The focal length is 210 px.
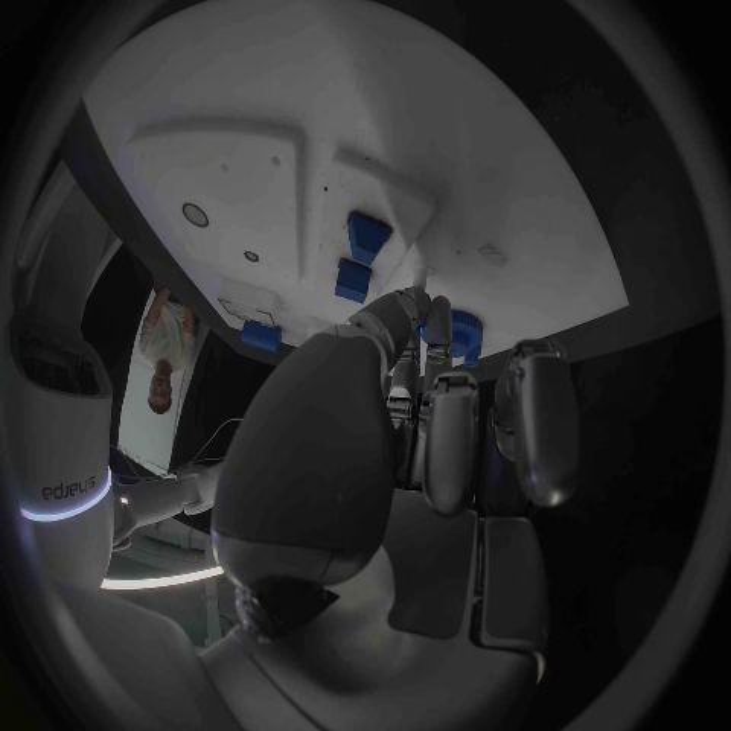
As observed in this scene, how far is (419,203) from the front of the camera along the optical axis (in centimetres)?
8.2

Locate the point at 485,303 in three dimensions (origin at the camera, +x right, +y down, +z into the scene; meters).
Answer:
(0.095, -0.042, 0.149)

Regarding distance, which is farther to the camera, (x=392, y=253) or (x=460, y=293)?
(x=460, y=293)

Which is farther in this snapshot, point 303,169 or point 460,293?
point 460,293

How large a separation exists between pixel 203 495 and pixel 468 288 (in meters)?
0.698

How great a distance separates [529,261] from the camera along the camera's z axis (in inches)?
3.85

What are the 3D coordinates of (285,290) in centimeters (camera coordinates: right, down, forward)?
(-8.6, -6.4, 19.8)

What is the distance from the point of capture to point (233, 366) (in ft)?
4.874

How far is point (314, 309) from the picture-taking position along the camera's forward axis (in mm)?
227

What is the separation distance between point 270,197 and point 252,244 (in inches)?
1.88

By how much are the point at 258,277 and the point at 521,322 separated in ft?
0.835

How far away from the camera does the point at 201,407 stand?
1440 millimetres

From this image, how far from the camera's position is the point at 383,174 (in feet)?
0.254

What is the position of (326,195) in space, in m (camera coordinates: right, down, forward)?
(-0.021, -0.069, 0.089)

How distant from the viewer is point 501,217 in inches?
3.23

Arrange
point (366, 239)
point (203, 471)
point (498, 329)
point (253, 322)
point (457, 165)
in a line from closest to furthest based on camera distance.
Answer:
point (457, 165) < point (366, 239) < point (498, 329) < point (253, 322) < point (203, 471)

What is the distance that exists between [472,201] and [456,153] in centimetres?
2.4

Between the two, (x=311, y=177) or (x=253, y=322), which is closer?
(x=311, y=177)

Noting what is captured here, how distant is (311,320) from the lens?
0.811ft

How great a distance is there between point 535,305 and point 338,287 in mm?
151

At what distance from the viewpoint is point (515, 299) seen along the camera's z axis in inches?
5.18

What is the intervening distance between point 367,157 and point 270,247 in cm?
8.8

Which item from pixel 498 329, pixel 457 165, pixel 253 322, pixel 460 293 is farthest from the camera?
pixel 253 322
